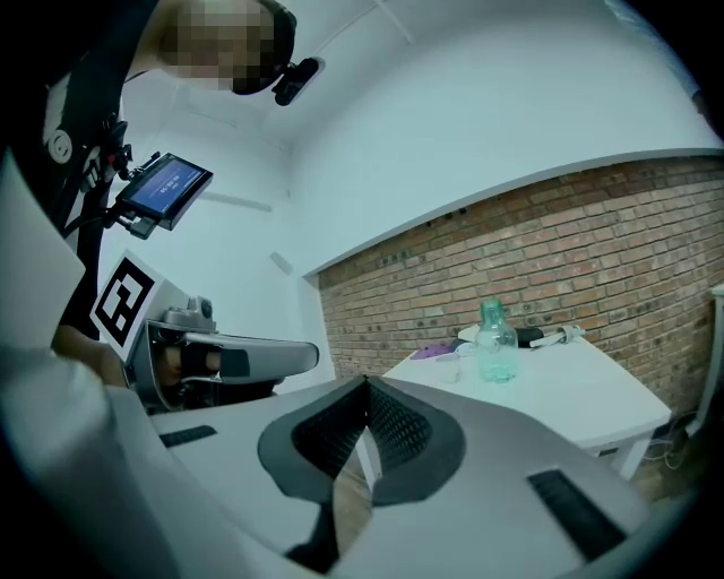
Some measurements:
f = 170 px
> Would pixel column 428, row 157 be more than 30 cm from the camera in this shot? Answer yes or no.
yes
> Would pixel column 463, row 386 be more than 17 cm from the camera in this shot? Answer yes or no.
yes
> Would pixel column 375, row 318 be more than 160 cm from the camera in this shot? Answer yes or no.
no
